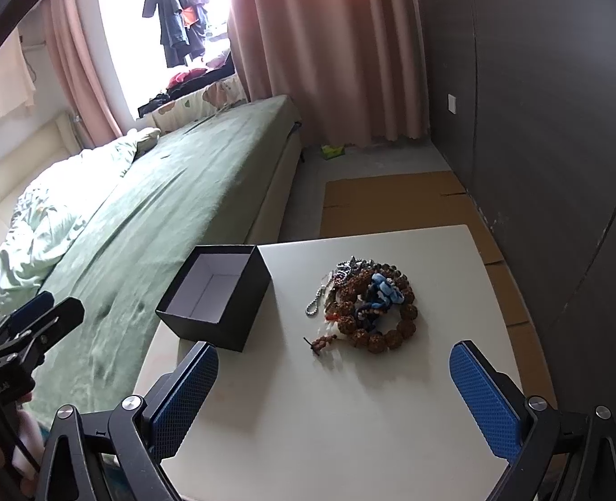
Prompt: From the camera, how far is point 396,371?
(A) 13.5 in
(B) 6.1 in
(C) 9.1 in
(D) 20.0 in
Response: C

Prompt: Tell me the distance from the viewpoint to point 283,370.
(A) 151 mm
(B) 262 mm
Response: B

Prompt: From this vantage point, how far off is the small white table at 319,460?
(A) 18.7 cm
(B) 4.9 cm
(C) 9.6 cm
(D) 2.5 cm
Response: A

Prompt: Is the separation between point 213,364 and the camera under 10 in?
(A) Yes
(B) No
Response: A

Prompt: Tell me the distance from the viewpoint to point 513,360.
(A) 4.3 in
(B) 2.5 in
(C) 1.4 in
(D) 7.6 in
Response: D

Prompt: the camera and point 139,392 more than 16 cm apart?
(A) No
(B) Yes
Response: B

